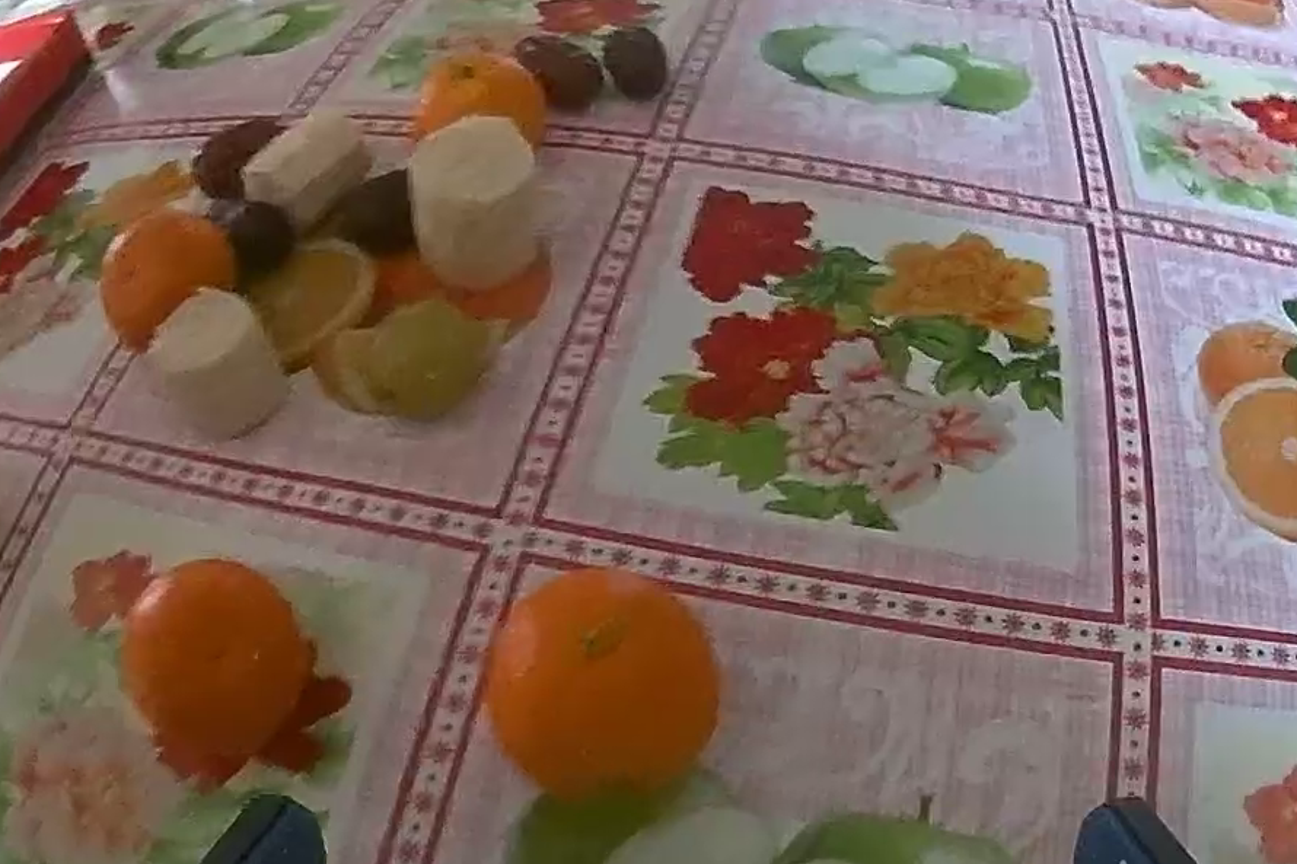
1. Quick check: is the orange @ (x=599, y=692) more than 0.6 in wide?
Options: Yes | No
Yes
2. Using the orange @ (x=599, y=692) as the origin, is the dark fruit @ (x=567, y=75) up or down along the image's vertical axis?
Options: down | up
up
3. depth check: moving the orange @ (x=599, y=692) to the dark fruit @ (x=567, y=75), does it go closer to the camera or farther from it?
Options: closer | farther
farther
